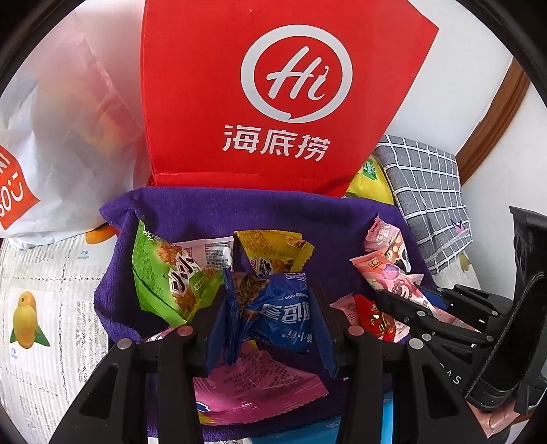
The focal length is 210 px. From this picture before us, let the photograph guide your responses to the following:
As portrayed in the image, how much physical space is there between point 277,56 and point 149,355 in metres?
0.177

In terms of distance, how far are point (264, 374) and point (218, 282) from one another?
67mm

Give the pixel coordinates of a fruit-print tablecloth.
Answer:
(41, 293)

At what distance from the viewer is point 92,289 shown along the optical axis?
0.137m

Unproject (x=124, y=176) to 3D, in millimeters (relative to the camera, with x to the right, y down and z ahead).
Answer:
(-141, -59, 162)

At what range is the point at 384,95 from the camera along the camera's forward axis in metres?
0.133

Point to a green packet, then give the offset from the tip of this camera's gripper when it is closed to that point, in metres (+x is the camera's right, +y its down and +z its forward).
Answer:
(168, 273), offset (-0.057, -0.014, -0.023)

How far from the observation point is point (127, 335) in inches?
4.14

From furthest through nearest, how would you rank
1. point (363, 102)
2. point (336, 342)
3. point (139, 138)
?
point (139, 138)
point (363, 102)
point (336, 342)

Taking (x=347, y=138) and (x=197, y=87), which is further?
(x=347, y=138)

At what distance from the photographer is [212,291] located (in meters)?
0.129

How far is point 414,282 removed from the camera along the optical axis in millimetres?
162

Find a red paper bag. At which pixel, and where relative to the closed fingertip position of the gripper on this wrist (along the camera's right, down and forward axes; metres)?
[273, 95], offset (0.003, -0.138, -0.002)

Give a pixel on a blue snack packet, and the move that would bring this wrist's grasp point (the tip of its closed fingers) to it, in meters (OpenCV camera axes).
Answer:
(277, 314), offset (0.004, 0.002, -0.033)

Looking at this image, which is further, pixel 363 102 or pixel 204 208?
pixel 204 208

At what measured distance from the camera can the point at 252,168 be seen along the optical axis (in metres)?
0.189

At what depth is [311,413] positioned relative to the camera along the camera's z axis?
12.6 centimetres

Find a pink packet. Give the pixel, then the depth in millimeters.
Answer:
[253,382], 94 millimeters

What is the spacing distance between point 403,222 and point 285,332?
0.242m

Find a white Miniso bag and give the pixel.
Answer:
(61,136)

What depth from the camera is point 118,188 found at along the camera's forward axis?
159mm

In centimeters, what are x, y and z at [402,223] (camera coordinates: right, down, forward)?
(18.2, -1.9, 24.6)

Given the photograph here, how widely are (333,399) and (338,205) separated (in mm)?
204
